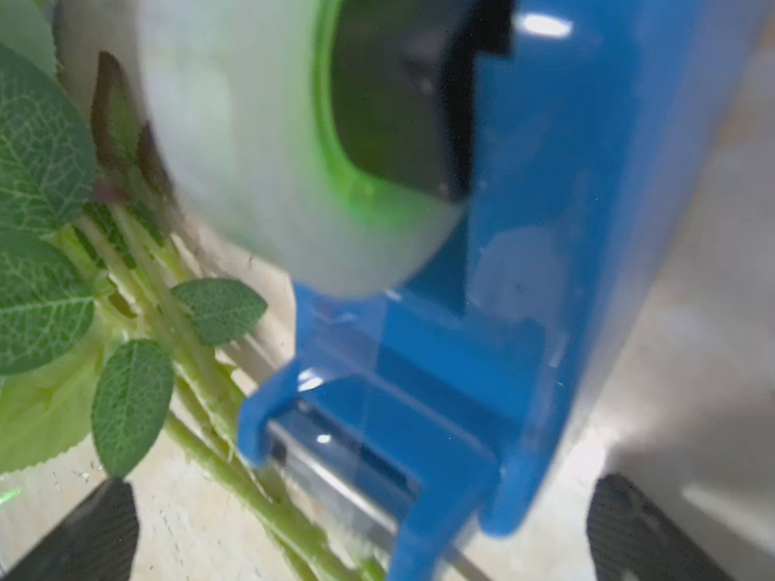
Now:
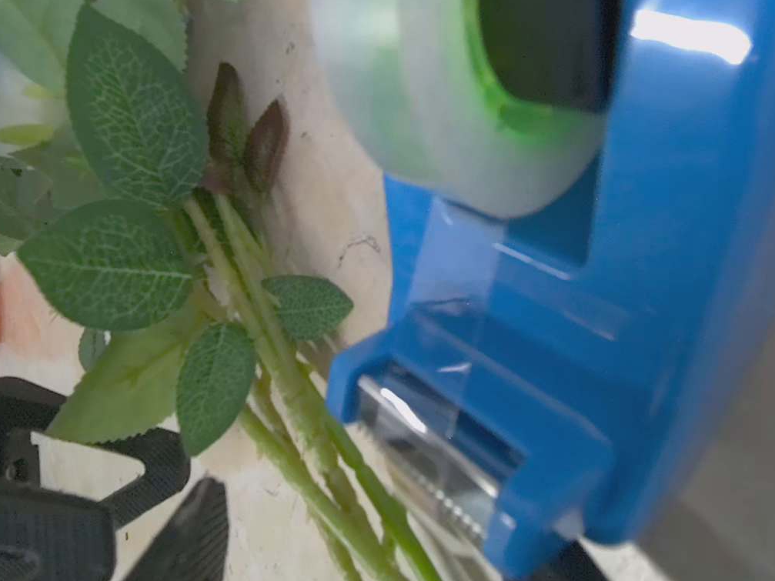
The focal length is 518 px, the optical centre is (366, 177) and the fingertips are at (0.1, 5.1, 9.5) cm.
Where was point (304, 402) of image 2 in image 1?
[227, 406]
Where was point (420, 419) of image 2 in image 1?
[325, 464]
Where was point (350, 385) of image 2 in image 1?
[259, 431]
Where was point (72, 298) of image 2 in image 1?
out of view
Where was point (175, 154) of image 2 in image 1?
[57, 170]
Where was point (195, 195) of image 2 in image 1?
[88, 210]
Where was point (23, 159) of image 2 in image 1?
out of view
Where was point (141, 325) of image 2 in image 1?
[43, 362]
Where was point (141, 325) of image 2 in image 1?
[42, 362]
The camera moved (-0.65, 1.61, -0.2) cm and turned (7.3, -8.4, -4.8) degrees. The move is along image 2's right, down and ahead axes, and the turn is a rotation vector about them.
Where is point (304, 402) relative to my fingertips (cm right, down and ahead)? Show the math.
Match in image 1: (227, 406)
Lens distortion: small
Corrected for the turn = (227, 406) rotated by (-7.3, 8.4, 4.8) degrees = (278, 471)
Parallax in y = 471 - 402 = 69 px
Pixels from centre = 471 - 177 = 294 px
Depth = (focal length · move down - pixels from centre · move ahead) / parallax = (518 · 1.61 - 294 · (-0.2)) / 69 = (833.98 - (-58.8)) / 69 = 892.78 / 69 = 12.9 cm
Right of the camera ≈ -1.5 cm
Down from the camera ≈ 5.2 cm
From the fingertips = (right, down, depth) - fingertips = (-1.5, 5.2, 12.9) - (0.1, 5.1, 9.5) = (-1.6, 0.1, 3.4) cm
Between the fingers? no
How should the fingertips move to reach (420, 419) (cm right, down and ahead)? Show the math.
Match in image 1: (325, 464)
Lens distortion: small
Corrected for the turn = (325, 464) rotated by (-7.3, 8.4, 4.8) degrees = (372, 554)
Parallax in y = 554 - 419 = 135 px
Pixels from centre = 554 - 177 = 377 px
Depth = (focal length · move down - pixels from centre · move ahead) / parallax = (518 · 1.61 - 377 · (-0.2)) / 135 = (833.98 - (-75.4)) / 135 = 909.38 / 135 = 6.7 cm
Right of the camera ≈ 0.7 cm
Down from the camera ≈ 2.9 cm
From the fingertips = (right, down, depth) - fingertips = (0.7, 2.9, 6.7) - (0.1, 5.1, 9.5) = (0.6, -2.2, -2.8) cm
Between the fingers? no
